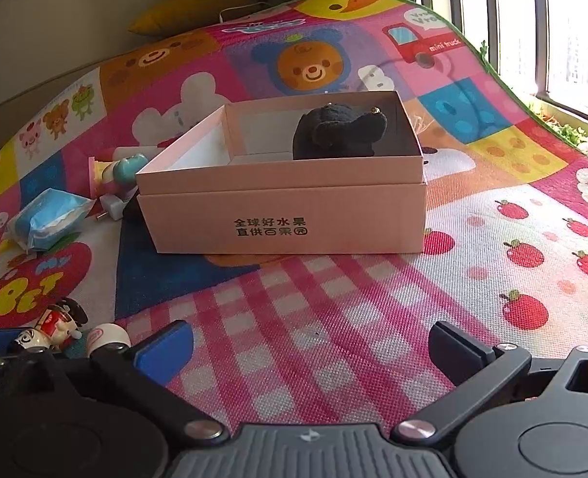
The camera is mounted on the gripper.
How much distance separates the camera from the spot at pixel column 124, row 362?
Looks like 8.1 cm.
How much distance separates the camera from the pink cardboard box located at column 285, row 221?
Looks like 23.3 cm.
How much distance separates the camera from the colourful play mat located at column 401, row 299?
Looks like 19.7 cm.
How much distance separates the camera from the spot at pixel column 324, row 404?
Looks like 15.0 cm.
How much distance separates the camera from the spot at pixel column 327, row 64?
Looks like 43.9 cm.
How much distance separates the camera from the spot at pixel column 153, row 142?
Looks like 44.9 cm.
